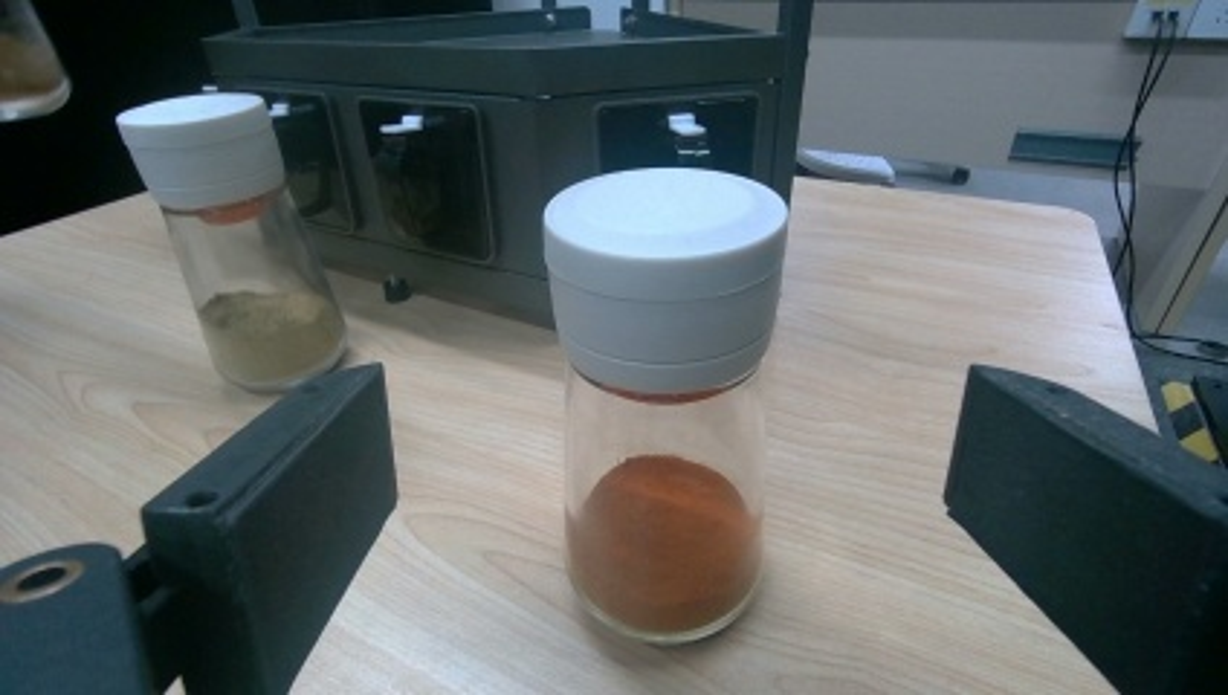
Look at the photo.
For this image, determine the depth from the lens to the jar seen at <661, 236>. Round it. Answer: 12 centimetres
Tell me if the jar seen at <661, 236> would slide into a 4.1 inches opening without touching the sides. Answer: yes
